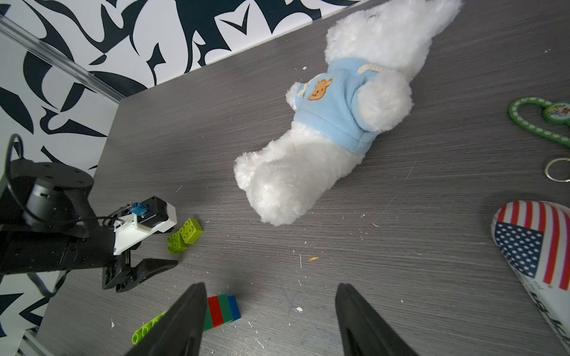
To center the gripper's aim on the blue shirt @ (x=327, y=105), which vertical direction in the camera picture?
up
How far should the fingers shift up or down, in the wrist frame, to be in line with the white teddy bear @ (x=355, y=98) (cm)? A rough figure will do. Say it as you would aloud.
seven centimetres up
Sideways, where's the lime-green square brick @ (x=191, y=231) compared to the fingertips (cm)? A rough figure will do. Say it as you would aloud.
sixteen centimetres left
